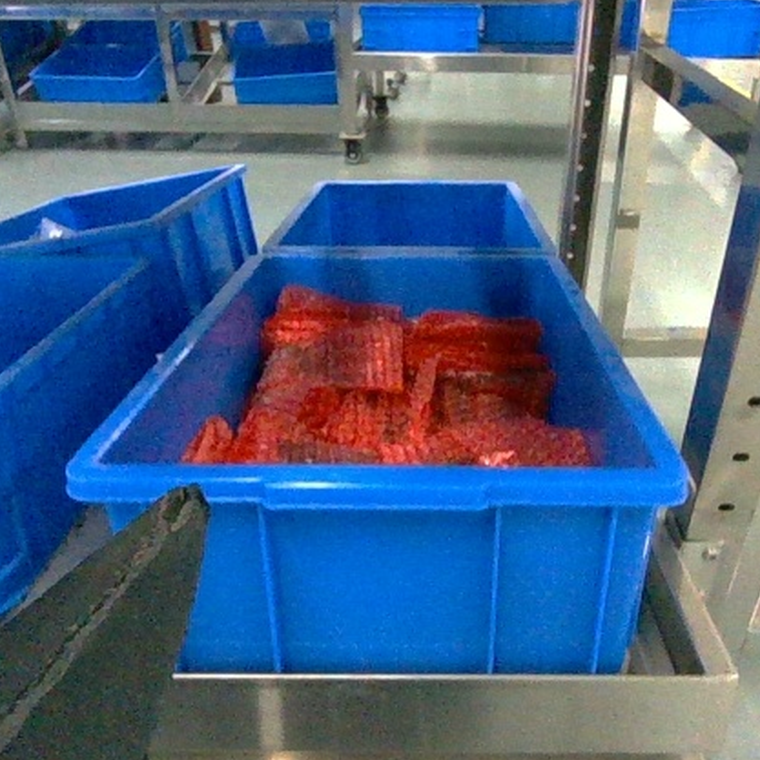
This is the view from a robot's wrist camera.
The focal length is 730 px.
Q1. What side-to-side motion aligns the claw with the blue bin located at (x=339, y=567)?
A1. For the blue bin located at (x=339, y=567): 6.6cm to the left.

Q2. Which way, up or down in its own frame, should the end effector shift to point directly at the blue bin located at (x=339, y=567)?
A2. In the gripper's frame, the vertical direction toward the blue bin located at (x=339, y=567) is down.

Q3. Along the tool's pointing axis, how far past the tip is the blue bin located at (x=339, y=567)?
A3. Roughly 22.8cm ahead of the tips.

